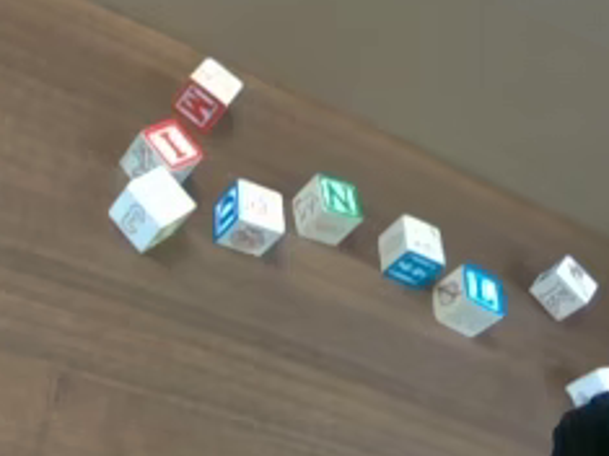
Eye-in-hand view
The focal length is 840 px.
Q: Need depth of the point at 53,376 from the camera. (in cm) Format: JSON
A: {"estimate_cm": 38.6}
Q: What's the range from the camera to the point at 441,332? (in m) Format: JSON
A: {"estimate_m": 0.571}
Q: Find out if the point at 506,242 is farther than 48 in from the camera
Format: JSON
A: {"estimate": false}
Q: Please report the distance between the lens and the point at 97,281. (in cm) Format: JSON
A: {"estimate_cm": 43.1}
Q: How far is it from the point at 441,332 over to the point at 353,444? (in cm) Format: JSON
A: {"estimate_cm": 12.6}
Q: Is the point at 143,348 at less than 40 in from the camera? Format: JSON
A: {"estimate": true}
